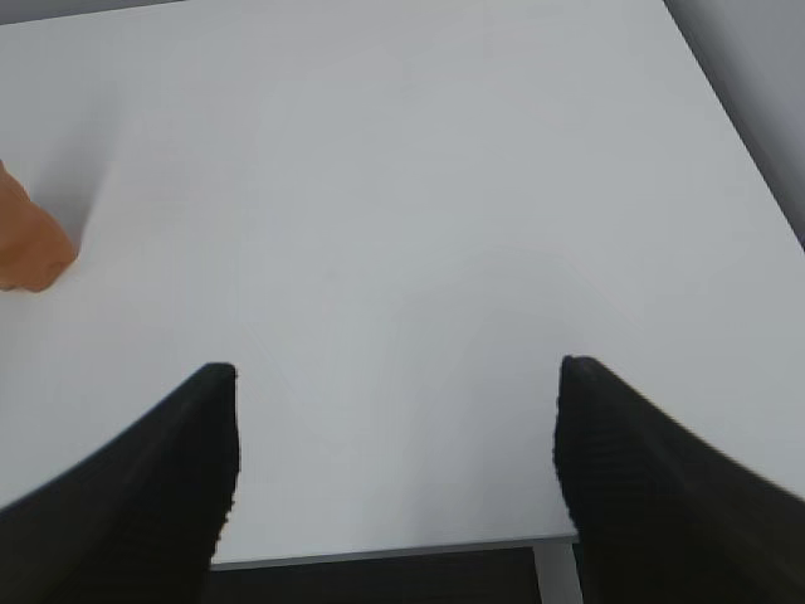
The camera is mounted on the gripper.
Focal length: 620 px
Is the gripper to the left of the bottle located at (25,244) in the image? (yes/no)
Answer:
no
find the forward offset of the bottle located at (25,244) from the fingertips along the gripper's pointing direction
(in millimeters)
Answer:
315mm
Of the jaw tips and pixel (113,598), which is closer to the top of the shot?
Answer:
the jaw tips
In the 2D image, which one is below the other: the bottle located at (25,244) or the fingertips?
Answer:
the fingertips
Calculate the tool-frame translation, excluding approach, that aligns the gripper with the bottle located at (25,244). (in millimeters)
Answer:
left by 256mm / down by 86mm
